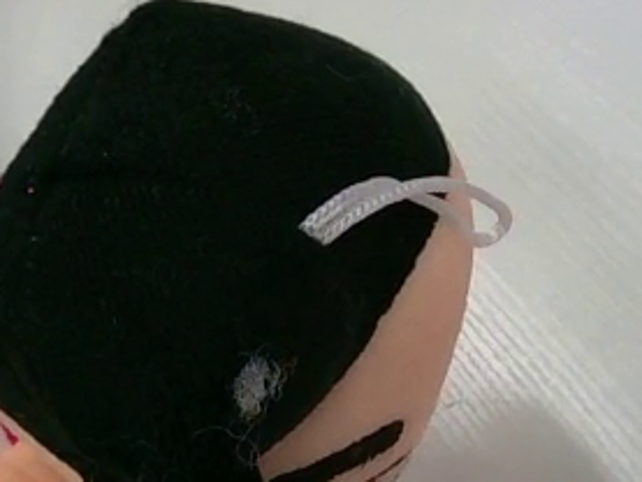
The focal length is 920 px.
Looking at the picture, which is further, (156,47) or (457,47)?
(457,47)

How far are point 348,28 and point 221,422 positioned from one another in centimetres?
29.5

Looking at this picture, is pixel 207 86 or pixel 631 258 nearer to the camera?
pixel 207 86

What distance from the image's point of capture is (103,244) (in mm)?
127

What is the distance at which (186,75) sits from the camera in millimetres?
138

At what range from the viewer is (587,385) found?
0.966 ft

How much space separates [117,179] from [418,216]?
44 mm

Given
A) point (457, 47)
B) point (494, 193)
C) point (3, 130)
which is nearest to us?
point (494, 193)

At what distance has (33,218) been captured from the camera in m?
0.130

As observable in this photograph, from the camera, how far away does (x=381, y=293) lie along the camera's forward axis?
0.132 meters

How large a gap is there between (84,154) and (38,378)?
0.033 meters

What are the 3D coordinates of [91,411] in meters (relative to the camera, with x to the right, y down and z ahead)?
(-0.031, 0.023, 0.119)

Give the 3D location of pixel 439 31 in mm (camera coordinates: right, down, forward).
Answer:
(45, -80, 375)

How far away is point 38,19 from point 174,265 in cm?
38.1

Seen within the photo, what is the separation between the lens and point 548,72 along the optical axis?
349mm

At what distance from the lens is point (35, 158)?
134mm

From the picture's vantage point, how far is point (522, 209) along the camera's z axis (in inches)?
12.94

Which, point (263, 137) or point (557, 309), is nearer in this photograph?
point (263, 137)

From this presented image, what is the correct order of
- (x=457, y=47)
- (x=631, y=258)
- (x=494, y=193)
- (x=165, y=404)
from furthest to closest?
(x=457, y=47) > (x=494, y=193) > (x=631, y=258) > (x=165, y=404)

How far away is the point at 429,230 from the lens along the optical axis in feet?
0.452

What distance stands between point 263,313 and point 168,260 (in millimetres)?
15

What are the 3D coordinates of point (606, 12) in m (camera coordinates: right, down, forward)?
(0.102, -0.081, 0.351)

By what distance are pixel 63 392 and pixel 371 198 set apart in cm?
5.1
